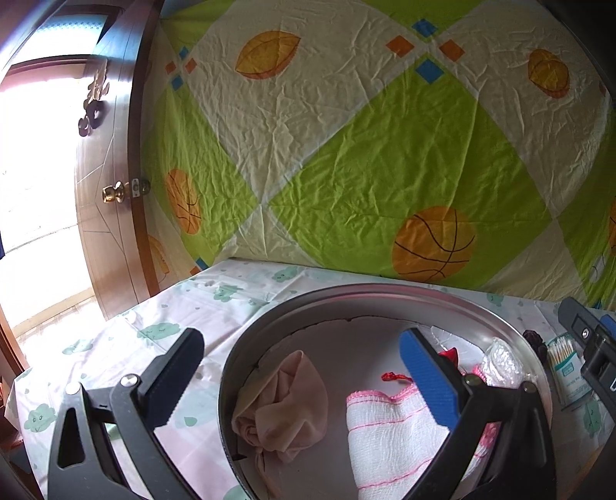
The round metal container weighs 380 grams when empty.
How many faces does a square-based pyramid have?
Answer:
Five faces
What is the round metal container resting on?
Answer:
A table with a patterned cover
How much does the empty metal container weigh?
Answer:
The empty metal container weighs 380 grams.
Kindly provide the distance between the spot at [204, 385] and the beige cloth located at [285, 400].
Answer:
9.4 cm
If you measured straight from the round metal tin located at [385, 296] to the table located at [127, 346] with a ruler, what would you get?
Answer:
34.4 cm
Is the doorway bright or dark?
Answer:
Bright
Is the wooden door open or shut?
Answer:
Open
